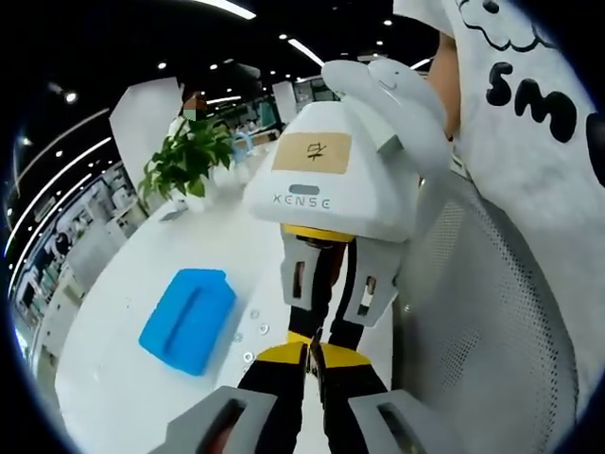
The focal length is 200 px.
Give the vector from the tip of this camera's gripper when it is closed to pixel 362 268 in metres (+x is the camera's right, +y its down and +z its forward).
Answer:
(0.027, -0.044, 0.005)

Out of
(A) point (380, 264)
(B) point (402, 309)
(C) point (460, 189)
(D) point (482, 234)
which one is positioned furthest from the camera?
(B) point (402, 309)

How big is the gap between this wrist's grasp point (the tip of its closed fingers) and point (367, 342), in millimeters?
131

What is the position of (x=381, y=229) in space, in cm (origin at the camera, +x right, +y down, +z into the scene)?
(2.1, -0.5, 6.0)

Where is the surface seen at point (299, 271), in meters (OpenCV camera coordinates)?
(-0.010, 0.019, 0.139)

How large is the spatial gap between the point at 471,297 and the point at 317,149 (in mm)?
201

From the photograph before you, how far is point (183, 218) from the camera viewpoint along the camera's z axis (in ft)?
2.11

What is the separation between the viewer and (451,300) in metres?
0.18

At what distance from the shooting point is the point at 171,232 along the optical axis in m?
0.58

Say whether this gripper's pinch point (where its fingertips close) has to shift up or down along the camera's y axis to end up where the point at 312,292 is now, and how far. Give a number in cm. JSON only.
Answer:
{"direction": "up", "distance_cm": 2.6}

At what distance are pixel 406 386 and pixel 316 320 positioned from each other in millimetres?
158

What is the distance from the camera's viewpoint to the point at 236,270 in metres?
0.36

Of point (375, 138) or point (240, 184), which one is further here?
point (240, 184)

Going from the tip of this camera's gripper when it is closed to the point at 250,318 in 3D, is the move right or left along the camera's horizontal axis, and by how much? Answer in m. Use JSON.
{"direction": "left", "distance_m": 0.097}

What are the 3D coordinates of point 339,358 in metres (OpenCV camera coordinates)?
(0.013, 0.057, 0.088)

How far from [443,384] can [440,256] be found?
154mm

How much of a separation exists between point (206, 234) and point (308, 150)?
537 millimetres

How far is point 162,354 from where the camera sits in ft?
0.71

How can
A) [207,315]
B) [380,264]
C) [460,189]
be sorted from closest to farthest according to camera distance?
[380,264]
[460,189]
[207,315]

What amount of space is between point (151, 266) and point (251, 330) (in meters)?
0.44

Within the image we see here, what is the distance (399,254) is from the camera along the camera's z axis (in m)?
0.11

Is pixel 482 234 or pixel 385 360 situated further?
pixel 385 360

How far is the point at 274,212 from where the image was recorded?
6.1 centimetres

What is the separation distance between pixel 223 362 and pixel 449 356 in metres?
0.28

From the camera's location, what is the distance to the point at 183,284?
31.0cm

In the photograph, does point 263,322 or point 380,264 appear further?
point 263,322

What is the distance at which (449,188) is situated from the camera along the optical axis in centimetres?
20.3
